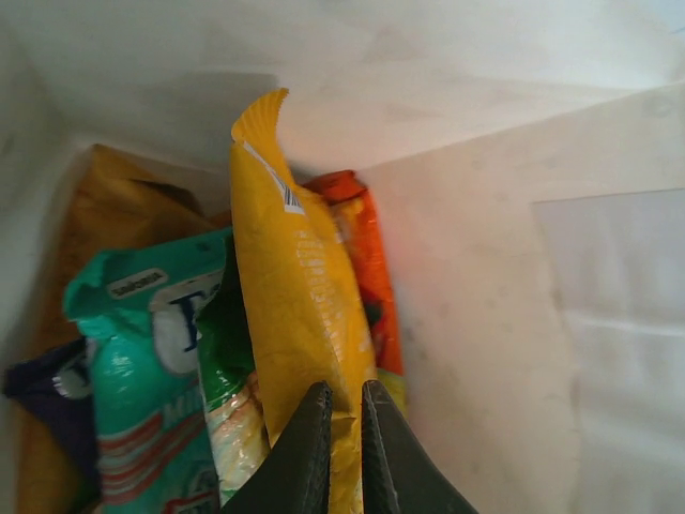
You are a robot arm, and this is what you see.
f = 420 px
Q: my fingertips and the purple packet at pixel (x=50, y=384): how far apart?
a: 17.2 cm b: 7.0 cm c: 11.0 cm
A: c
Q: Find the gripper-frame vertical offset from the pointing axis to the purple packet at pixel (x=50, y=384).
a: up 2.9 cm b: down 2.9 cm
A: b
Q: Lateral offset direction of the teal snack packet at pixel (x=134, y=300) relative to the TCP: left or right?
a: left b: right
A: a
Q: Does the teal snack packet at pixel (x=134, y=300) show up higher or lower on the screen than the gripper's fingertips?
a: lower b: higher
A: b
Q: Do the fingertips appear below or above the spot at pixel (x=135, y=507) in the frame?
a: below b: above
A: b
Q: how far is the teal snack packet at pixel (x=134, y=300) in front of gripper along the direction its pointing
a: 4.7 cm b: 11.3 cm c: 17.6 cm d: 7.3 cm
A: a
